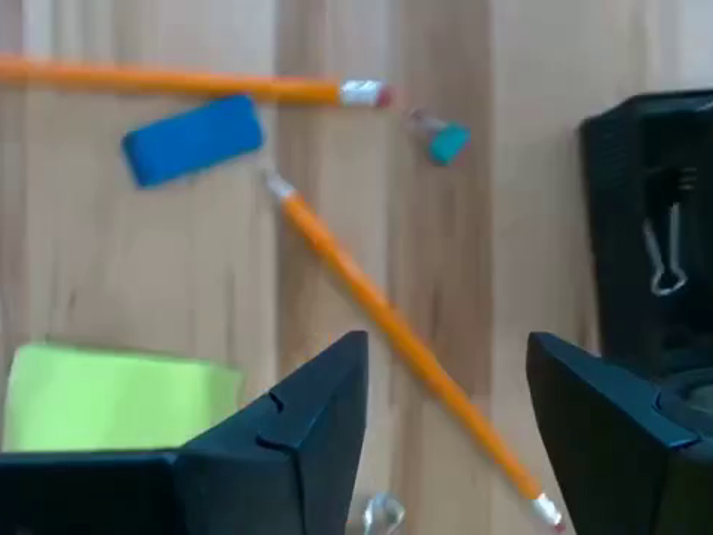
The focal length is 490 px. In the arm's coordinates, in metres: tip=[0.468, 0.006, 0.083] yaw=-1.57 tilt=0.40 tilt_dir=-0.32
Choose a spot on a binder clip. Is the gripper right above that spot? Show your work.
Binder clip: at (663, 237)
Spot straight below the gripper: (407, 318)
Gap right in the image ≈ 0.105 m
Gap up in the image ≈ 0.034 m
Image right, in the arm's axes = (cos(yaw), sin(yaw)) = (cos(-1.57), sin(-1.57)) = (0.001, -1.000)
Image up, in the arm's axes = (-sin(yaw), cos(yaw)) = (1.000, 0.001)
Move = gap right × image right + gap up × image up = 0.105 × (0.001, -1.000) + 0.034 × (1.000, 0.001) = (0.034, -0.105) m
Target = tip + move = (0.468, 0.006) + (0.034, -0.105) = (0.502, -0.099) m
Distance to move = √(0.034² + (-0.105)²) = 0.110 m
Lined up (within 0.02 m)? 0.110 ≥ 0.02, so no
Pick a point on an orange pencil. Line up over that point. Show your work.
Orange pencil: at (400, 349)
Spot straight below the gripper: (407, 318)
Gap right in the image ≈ -0.003 m
Gap up in the image ≈ -0.013 m
Image right, in the arm's axes = (cos(yaw), sin(yaw)) = (cos(-1.57), sin(-1.57)) = (0.001, -1.000)
Image up, in the arm's axes = (-sin(yaw), cos(yaw)) = (1.000, 0.001)
Move = gap right × image right + gap up × image up = -0.003 × (0.001, -1.000) + (-0.013) × (1.000, 0.001) = (-0.013, 0.003) m
Target = tip + move = (0.468, 0.006) + (-0.013, 0.003) = (0.455, 0.009) m
Distance to move = √((-0.013)² + 0.003²) = 0.013 m
Already lined up (within 0.02 m)? 0.013 < 0.02, so yes
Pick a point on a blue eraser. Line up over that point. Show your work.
Blue eraser: at (192, 140)
Spot straight below the gripper: (407, 318)
Gap right in the image ≈ -0.081 m
Gap up in the image ≈ 0.065 m
Image right, in the arm's axes = (cos(yaw), sin(yaw)) = (cos(-1.57), sin(-1.57)) = (0.001, -1.000)
Image up, in the arm's axes = (-sin(yaw), cos(yaw)) = (1.000, 0.001)
Move = gap right × image right + gap up × image up = -0.081 × (0.001, -1.000) + 0.065 × (1.000, 0.001) = (0.065, 0.081) m
Target = tip + move = (0.468, 0.006) + (0.065, 0.081) = (0.533, 0.087) m
Distance to move = √(0.065² + 0.081²) = 0.104 m
Already lined up (within 0.02 m)? 0.104 ≥ 0.02, so no
